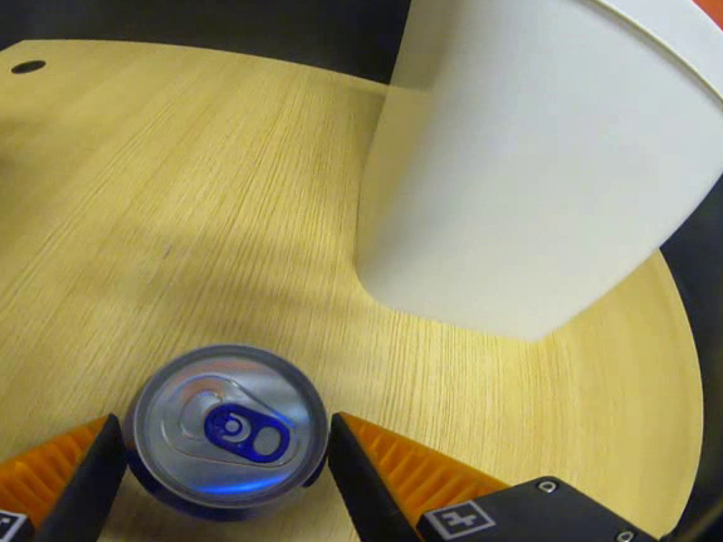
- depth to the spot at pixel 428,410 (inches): 8.9
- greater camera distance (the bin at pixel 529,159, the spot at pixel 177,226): spot at pixel 177,226
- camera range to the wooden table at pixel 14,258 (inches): 7.2
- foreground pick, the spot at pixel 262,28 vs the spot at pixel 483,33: spot at pixel 483,33
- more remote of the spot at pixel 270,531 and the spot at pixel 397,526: spot at pixel 270,531
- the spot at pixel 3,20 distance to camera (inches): 11.4
